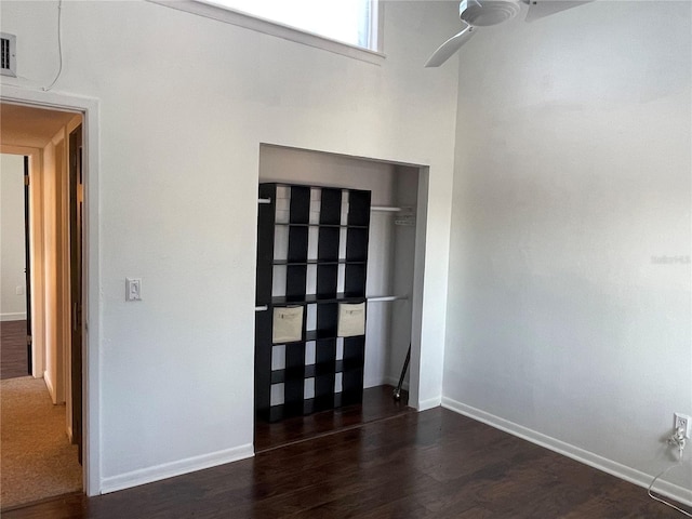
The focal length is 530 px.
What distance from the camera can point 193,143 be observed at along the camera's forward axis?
2.99 metres

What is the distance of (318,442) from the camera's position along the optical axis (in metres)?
3.62

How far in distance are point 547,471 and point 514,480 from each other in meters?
0.28

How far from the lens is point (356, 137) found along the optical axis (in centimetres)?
370

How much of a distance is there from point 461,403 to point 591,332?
1310mm

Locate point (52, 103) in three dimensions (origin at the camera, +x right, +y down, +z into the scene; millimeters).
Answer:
(-1413, -752, 2545)

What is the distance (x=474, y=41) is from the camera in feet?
13.5

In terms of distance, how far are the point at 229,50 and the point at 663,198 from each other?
2.65 meters

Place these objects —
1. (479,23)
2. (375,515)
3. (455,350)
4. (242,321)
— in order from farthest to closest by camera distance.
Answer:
(455,350)
(242,321)
(375,515)
(479,23)

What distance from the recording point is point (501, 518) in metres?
2.77

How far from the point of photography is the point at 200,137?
3.01m

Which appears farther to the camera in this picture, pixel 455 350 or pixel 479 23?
pixel 455 350

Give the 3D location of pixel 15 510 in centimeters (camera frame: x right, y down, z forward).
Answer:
(-166, 127, 266)

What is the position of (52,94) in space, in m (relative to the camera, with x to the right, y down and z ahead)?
(-1.41, -0.79, 2.54)

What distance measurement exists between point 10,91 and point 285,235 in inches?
81.6

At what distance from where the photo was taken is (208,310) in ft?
10.3

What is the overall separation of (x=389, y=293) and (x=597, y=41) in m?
2.62

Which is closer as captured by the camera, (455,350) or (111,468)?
(111,468)

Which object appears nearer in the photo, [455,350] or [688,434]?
[688,434]

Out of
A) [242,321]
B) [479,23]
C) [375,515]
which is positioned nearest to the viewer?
[479,23]

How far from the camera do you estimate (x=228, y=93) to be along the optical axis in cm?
309

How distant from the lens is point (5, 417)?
12.6ft

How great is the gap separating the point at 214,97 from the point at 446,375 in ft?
9.29
